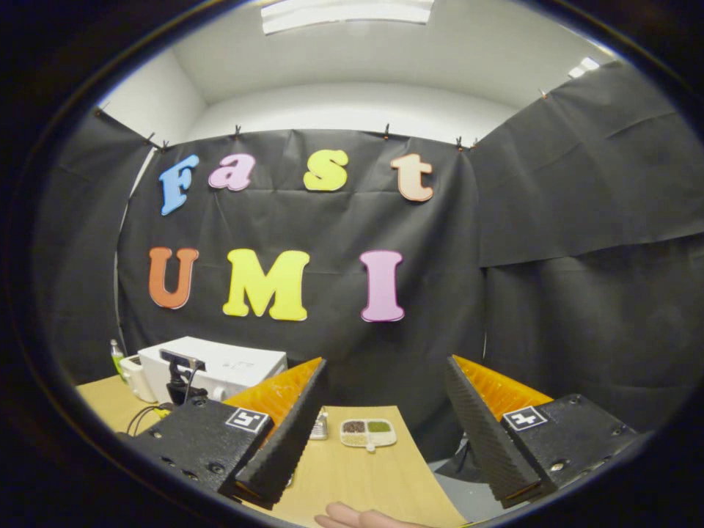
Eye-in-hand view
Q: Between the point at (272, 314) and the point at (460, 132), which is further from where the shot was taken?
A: The point at (460, 132).
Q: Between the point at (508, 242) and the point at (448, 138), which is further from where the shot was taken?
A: The point at (448, 138).
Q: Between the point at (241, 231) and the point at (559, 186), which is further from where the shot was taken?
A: The point at (241, 231).
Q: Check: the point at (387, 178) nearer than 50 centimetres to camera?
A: No.
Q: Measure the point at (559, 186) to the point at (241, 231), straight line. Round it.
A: 123 centimetres.
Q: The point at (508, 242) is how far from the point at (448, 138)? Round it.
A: 89 centimetres.
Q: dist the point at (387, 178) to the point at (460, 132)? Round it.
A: 81 centimetres.
